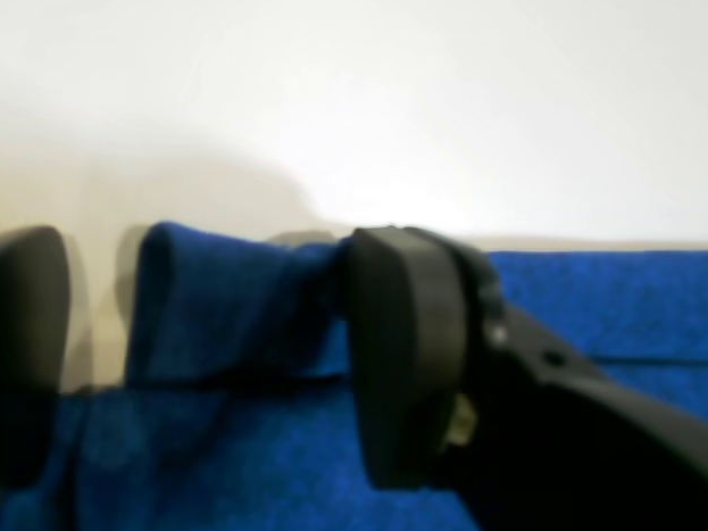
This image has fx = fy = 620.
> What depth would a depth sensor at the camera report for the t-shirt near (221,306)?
Roughly 0.103 m.
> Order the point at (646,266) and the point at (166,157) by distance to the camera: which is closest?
The point at (166,157) is in front.
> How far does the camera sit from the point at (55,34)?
Somewhere near 0.108 m.
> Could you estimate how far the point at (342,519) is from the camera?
About 0.115 m from the camera.
